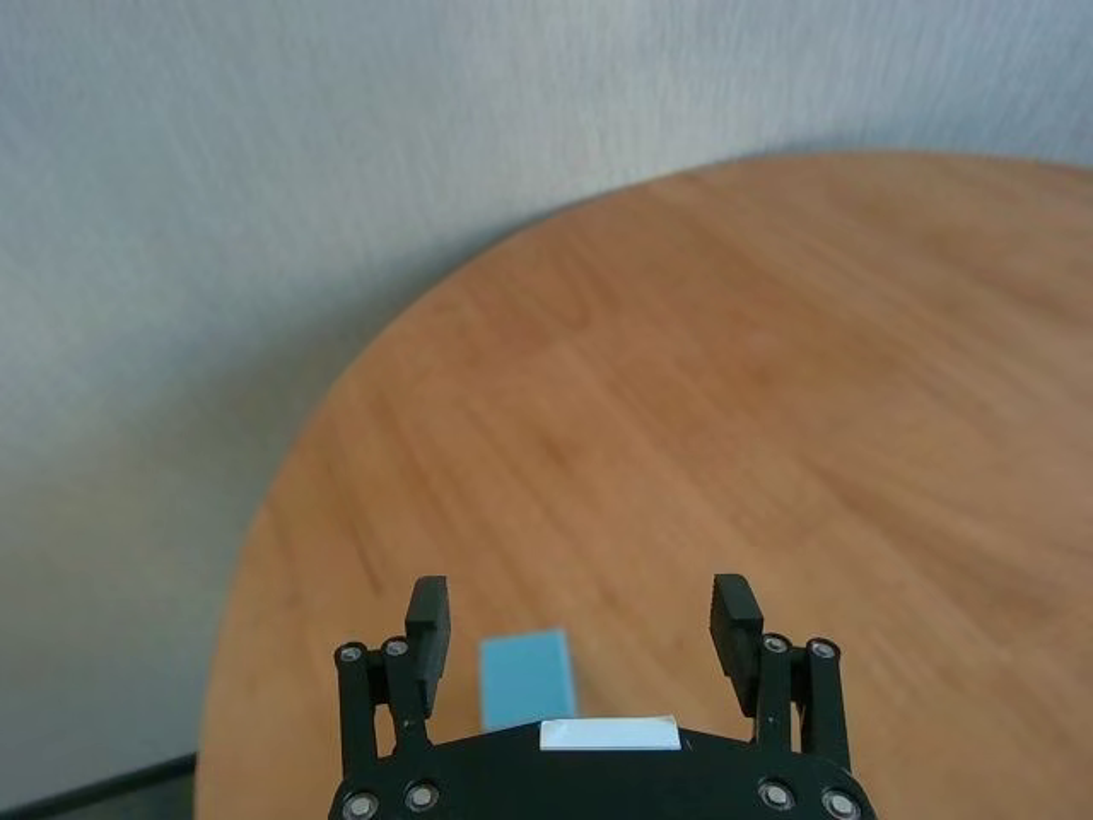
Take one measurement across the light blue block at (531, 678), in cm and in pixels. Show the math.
Actual span ≈ 3.1 cm
Endpoints: (480, 686), (570, 673)
Span in the image = √((570 - 480)² + (686 - 673)²) = 91 px
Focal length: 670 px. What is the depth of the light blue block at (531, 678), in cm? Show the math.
Distance = focal length · actual span / span in the image = 670 · 3.1 / 91 = 22.8 cm
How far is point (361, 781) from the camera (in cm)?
10.7
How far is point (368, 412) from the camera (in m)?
0.367
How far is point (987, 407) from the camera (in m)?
0.306
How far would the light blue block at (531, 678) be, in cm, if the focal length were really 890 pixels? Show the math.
Distance = focal length · actual span / span in the image = 890 · 3.1 / 91 = 30.3 cm
